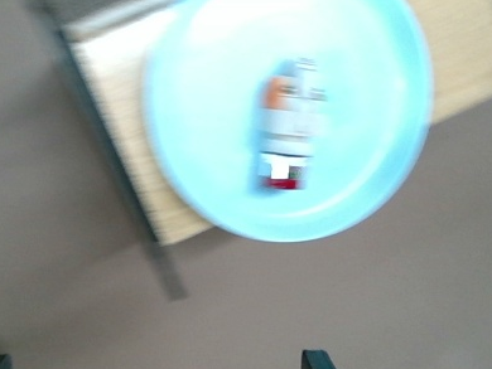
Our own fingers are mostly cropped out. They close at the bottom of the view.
How far forward must the end effector still travel before its fingertips draw even with the plate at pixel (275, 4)? No need to be exact. Tell me briefly. -> 0.16 m more.
What's the lateral misalignment of the plate relative to the jaws? No need to be exact. Tell me briefly. -> That's 0.06 m right.
In the image seen by the wrist camera, must the arm shift upward or downward to aim at the plate? Tell me briefly. -> In the picture, up.
